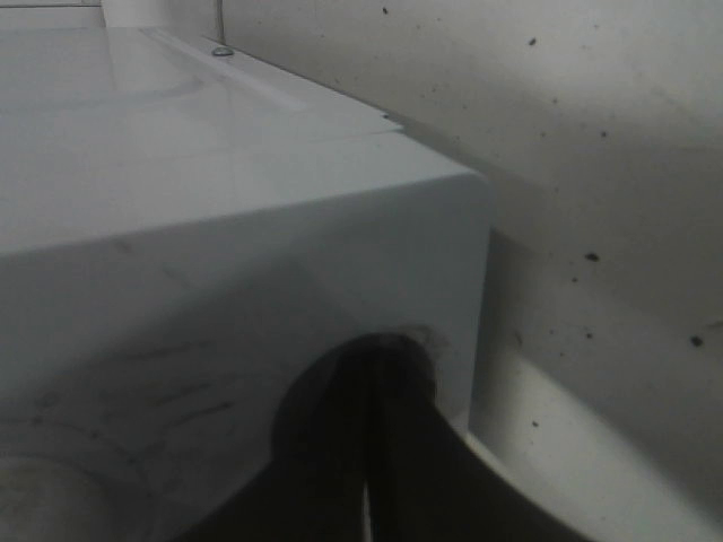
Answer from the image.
How far is the point at 658,53 from where the picture was taken in metres? Roughly is fine. about 0.09 meters
So which is further, the point at 263,102 or the point at 349,329? the point at 263,102
Work out how far the point at 658,37 is from the camera's viewpoint. In metres, please. Roughly is fine. about 0.09 meters
